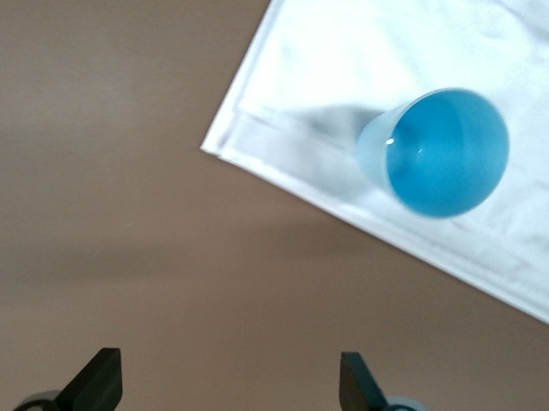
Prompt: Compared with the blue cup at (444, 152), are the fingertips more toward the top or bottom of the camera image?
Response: bottom

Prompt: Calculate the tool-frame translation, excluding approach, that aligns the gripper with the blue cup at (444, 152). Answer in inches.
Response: 5.8 right and 4.2 up

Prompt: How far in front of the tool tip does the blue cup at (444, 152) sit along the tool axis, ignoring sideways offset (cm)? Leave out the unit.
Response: 11.6

